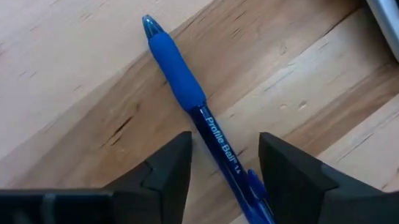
Q: In the gripper frame, how far must I translate up or down so I'm aligned with the blue pen at (192, 101) in metres? Return JSON. Count down as positive.
A: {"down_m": -0.022}
Q: teleop check: sideways distance from claw to the blue pen at (192, 101) in metres? Return JSON. Positive means right.
A: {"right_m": -0.016}
Q: How much distance separates the camera from the blue pen at (192, 101) in metres? Return JSON.
A: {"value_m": 0.099}
